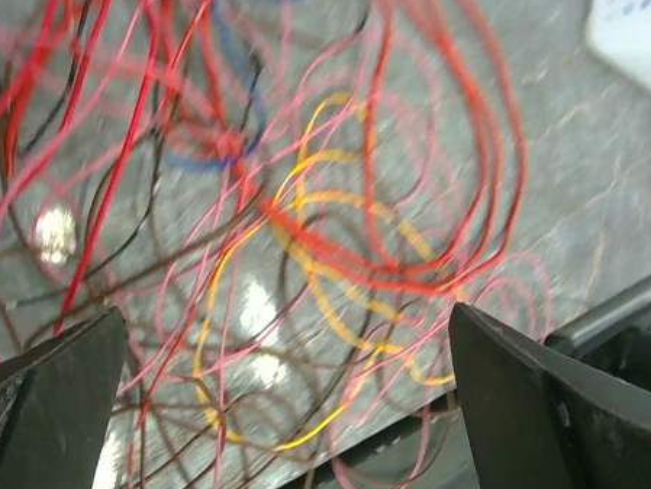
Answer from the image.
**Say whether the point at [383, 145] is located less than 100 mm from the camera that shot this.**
no

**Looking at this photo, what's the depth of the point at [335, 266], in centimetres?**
Roughly 26.6 cm from the viewpoint.

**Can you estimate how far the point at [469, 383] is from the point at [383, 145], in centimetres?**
Roughly 17.1 cm.

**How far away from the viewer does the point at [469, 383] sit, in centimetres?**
13.5 cm from the camera.

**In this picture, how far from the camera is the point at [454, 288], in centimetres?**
About 32.8 cm from the camera.

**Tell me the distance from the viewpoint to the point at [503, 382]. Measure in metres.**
Looks like 0.114 m.

